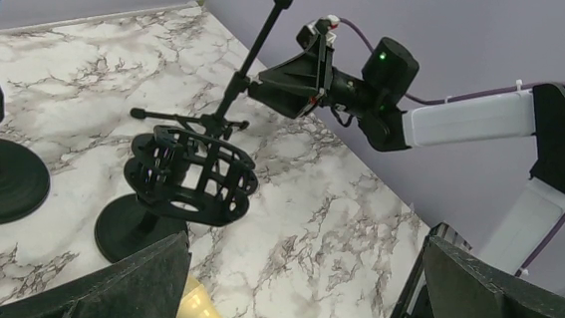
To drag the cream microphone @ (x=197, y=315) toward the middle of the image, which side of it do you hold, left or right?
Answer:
right
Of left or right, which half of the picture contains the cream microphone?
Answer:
left
